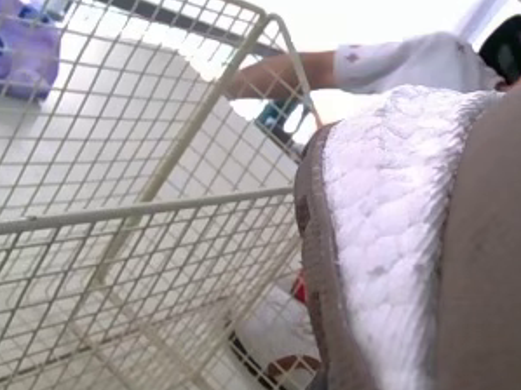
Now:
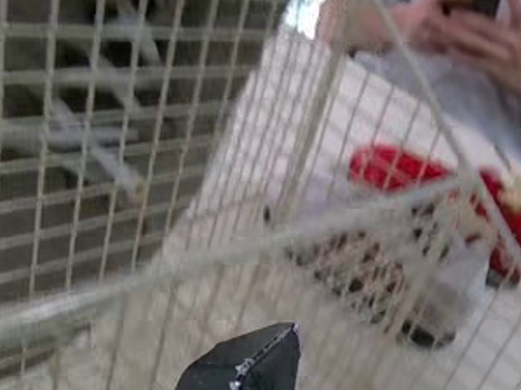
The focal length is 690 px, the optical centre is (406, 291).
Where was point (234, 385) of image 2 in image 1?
on the gripper
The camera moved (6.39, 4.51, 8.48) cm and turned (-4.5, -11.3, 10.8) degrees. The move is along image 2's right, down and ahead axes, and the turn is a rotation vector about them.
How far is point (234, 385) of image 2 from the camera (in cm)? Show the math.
Match in image 1: it moves with the camera, so can't triangulate
Depth ≈ 7.4 cm
